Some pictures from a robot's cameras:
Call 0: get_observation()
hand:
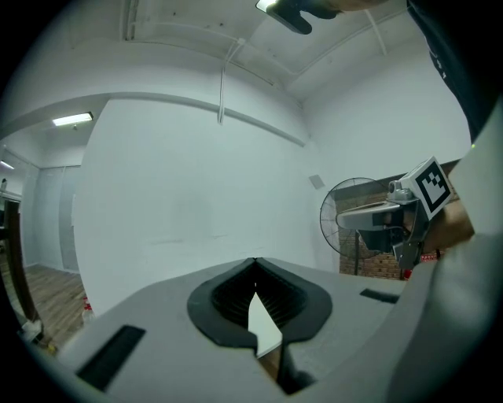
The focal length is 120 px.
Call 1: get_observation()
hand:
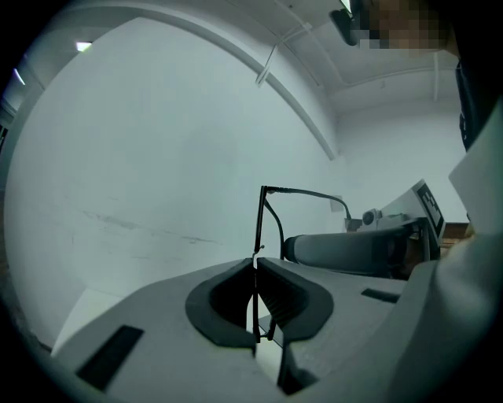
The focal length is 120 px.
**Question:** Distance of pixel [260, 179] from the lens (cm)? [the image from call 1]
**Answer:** It's 72.2 cm away.

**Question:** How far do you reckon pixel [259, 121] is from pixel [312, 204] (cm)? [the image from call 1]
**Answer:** Somewhere around 94.7 cm.

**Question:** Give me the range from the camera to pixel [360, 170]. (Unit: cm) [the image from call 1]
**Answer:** About 124.2 cm.

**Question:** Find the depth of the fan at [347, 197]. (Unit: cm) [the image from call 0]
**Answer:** 143.3 cm from the camera.

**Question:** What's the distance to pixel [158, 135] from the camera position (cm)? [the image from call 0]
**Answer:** About 66.6 cm from the camera.

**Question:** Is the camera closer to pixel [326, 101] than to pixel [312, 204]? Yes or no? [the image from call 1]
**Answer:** No

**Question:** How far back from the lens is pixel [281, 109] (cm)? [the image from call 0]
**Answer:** Looks like 147.7 cm.

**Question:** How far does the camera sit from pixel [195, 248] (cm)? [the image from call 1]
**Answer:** 47.0 cm.

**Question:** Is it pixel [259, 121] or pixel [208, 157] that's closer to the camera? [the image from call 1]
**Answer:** It looks like pixel [208, 157] is nearer.

